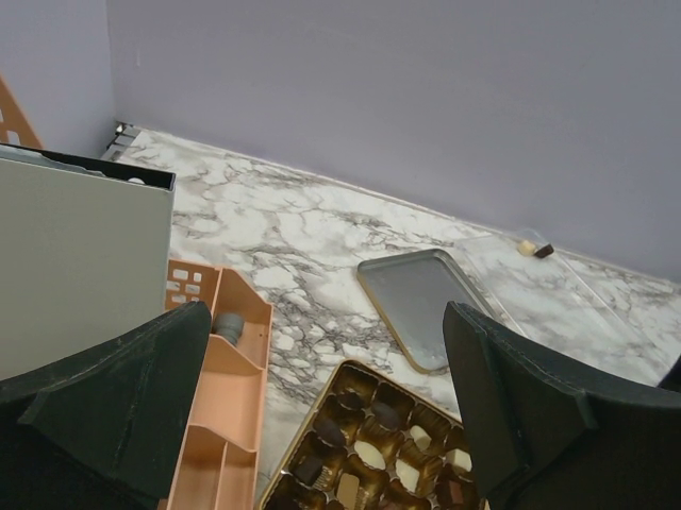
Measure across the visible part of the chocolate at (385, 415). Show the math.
Real span ≈ 3.4 cm
Opposite edges: (373, 405), (399, 427)
Span in the image = √((399 - 373)² + (427 - 405)²) = 34 px
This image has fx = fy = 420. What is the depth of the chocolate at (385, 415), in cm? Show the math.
Distance from the camera = focal length × real span / span in the image = 420 × 3.4 / 34 = 42.0 cm
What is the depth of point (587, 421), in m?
0.063
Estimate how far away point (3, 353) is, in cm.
19.7
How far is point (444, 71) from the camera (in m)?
0.621
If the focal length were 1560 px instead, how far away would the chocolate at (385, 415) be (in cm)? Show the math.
Distance from the camera = focal length × real span / span in the image = 1560 × 3.4 / 34 = 156.0 cm
